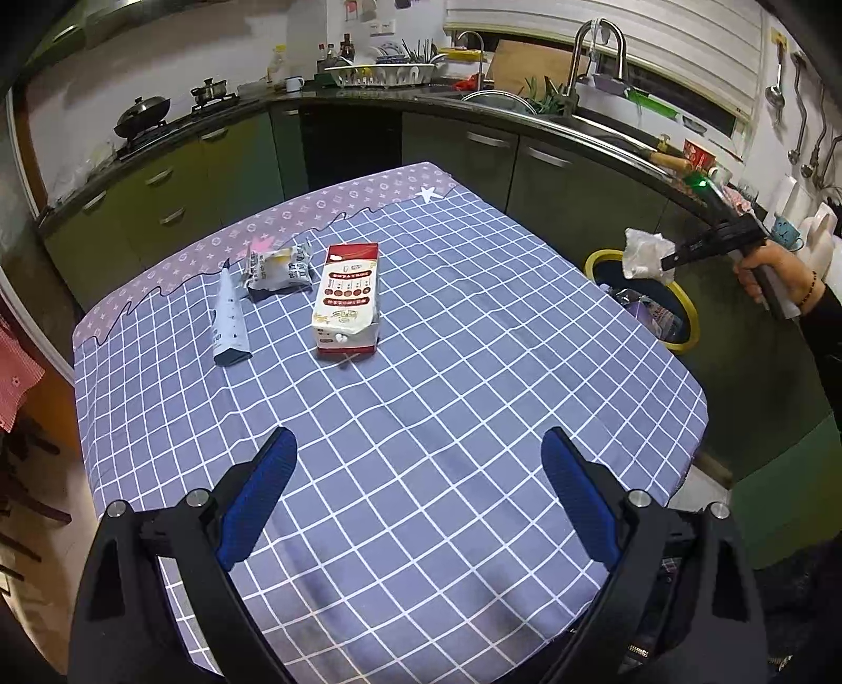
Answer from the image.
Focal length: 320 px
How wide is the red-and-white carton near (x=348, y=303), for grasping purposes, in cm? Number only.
5.3
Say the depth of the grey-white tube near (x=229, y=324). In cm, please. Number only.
26.1
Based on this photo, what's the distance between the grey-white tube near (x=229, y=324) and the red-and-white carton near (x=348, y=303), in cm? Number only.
11.5
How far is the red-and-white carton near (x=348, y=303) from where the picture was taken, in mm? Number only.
267
